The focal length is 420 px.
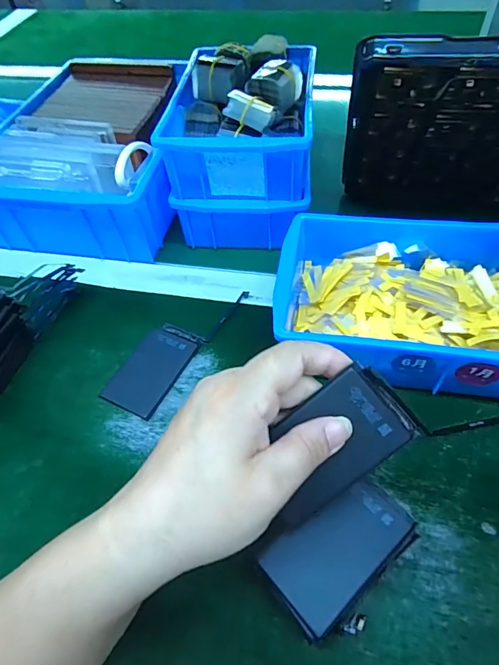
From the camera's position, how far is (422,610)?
0.246 metres

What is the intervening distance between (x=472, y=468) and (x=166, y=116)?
37.4cm

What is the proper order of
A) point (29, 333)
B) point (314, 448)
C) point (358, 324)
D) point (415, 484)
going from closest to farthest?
point (314, 448)
point (415, 484)
point (358, 324)
point (29, 333)

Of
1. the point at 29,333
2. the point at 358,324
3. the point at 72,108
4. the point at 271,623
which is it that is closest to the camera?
the point at 271,623

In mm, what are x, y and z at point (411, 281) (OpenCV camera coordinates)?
(136, -43, 353)

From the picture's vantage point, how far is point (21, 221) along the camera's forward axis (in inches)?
16.52

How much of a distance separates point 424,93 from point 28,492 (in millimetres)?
391

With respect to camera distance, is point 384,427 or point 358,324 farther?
point 358,324

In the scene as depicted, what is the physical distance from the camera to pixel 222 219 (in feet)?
1.346

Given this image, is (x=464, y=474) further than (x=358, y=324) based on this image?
No

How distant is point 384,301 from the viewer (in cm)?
33.9

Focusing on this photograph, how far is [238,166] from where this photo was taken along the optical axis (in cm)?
36.4

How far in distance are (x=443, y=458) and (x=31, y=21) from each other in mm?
1169

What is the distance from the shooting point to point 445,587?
0.252 metres

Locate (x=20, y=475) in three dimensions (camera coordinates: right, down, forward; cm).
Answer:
(-16.3, 10.2, 30.5)

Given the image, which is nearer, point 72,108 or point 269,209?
point 269,209

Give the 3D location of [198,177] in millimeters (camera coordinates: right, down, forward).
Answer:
(-45, -138, 376)

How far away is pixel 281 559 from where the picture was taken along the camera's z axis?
0.752 ft

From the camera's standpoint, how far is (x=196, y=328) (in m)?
0.376

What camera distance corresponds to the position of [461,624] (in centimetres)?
24.0

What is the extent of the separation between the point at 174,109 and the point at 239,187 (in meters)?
0.094

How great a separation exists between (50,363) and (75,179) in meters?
0.188

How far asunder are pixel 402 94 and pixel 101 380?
31.5 cm
